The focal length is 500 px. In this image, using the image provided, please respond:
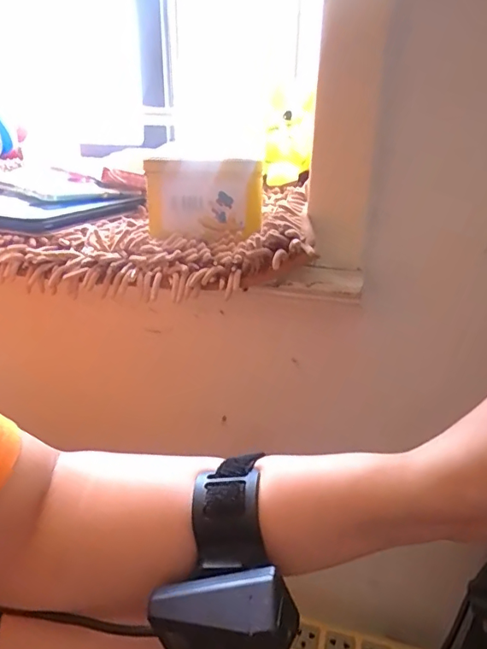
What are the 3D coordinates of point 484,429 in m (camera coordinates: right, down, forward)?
(0.114, 0.050, 0.237)

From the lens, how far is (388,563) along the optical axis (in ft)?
2.113

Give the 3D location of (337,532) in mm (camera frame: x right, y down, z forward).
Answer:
(48, 106, 255)

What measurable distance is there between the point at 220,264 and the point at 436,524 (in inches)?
10.34

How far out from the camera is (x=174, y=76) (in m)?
1.024

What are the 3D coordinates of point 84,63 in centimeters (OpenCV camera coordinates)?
(-34.3, -56.2, 107.6)

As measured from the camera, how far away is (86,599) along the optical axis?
0.880 feet

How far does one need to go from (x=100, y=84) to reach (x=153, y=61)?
14.1 cm

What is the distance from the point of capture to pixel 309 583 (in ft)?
2.241

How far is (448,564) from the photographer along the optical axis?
0.603 m

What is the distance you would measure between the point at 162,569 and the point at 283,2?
0.887 meters

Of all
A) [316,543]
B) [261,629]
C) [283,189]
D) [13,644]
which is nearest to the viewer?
[261,629]

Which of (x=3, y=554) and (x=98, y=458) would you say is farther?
(x=98, y=458)

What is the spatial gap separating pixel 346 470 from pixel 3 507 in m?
0.196

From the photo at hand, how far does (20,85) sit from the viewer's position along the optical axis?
110.7 centimetres

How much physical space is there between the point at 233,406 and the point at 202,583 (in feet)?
1.094

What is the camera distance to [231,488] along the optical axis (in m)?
0.269

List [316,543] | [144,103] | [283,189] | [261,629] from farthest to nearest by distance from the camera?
[144,103] → [283,189] → [316,543] → [261,629]

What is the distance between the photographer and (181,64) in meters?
1.001

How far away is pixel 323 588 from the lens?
2.214 feet

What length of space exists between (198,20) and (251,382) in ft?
2.455

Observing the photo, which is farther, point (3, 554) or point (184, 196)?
point (184, 196)

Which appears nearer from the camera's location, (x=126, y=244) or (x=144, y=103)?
(x=126, y=244)
